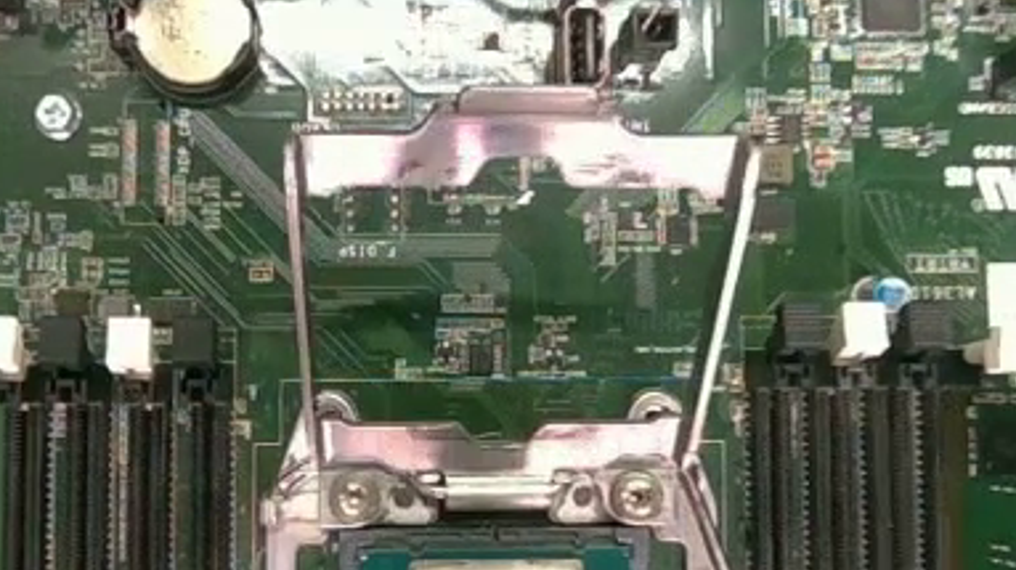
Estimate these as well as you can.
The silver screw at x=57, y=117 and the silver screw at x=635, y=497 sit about 4.6 in from each other.
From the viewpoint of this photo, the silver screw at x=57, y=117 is 7.0 in away.
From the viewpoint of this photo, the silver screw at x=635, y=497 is 6.8 in away.
